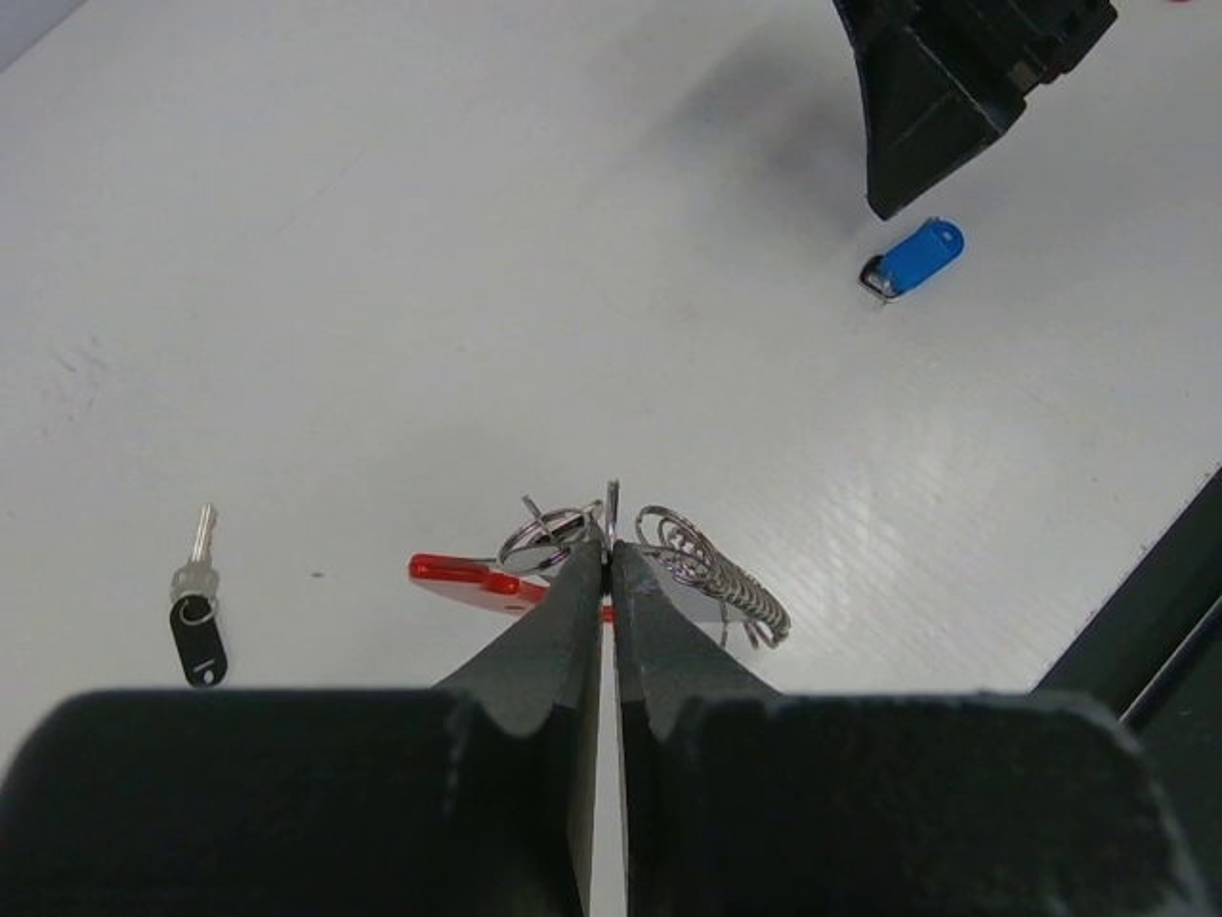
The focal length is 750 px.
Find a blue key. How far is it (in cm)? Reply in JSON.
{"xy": [898, 272], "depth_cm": 35.9}
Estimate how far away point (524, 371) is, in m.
0.38
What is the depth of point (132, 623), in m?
0.37
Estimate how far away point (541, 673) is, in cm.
8.2
